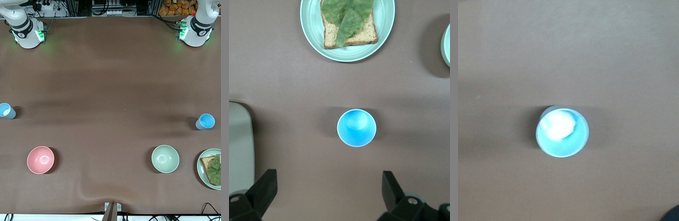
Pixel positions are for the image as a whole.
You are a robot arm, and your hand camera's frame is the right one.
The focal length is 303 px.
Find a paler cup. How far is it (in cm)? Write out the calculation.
Location: (562, 132)
Edge pixels: (535, 129), (588, 135)
Size in the image = sqrt((588 - 535)^2 + (135 - 129)^2) = 53 px
Physical size ≈ 8.5 cm
Distance = focal length * physical size / size in the image = 303 * 8.5 / 53 = 48.6 cm
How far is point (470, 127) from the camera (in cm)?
53.4
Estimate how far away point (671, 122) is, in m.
0.543
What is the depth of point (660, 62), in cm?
50.9
